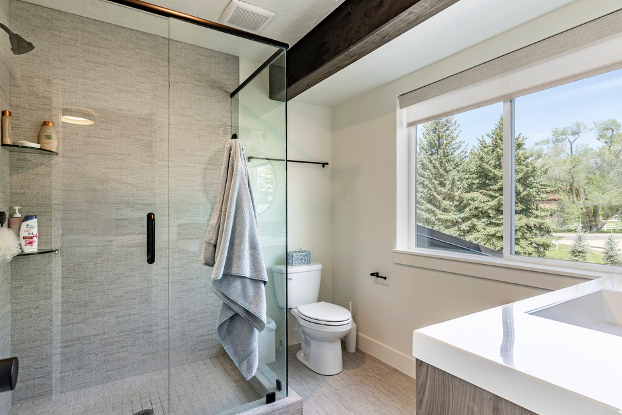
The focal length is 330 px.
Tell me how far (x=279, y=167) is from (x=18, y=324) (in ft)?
4.42

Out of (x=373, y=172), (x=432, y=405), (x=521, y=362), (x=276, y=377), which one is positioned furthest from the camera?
(x=373, y=172)

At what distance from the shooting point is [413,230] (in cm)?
264

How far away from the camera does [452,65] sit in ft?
7.25

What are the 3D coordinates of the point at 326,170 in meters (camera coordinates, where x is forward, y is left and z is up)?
(3.29, -0.16, 0.36)

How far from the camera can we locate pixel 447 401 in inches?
25.2

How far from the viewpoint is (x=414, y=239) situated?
264 cm

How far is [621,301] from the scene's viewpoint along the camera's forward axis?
42.5 inches

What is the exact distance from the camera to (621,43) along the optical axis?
58.7 inches

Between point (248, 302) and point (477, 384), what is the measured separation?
1.30 metres

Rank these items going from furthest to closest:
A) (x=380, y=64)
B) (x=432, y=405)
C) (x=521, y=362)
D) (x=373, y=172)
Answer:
(x=373, y=172) → (x=380, y=64) → (x=432, y=405) → (x=521, y=362)

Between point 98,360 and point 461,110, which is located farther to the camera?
point 461,110

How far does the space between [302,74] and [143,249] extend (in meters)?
1.49

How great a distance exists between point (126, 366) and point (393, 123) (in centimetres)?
232

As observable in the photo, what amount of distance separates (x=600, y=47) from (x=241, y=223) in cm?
192

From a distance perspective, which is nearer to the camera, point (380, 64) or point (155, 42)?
point (155, 42)

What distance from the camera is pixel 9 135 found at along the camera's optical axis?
1.33 metres

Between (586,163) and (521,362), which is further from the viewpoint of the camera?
(586,163)

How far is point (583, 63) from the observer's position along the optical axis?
1611 millimetres

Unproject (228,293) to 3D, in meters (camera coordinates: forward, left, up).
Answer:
(1.69, 0.42, -0.44)

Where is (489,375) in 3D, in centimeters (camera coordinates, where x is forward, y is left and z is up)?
(57, -31, -29)

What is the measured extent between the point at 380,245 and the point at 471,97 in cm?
127

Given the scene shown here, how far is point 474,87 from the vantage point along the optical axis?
6.98 feet
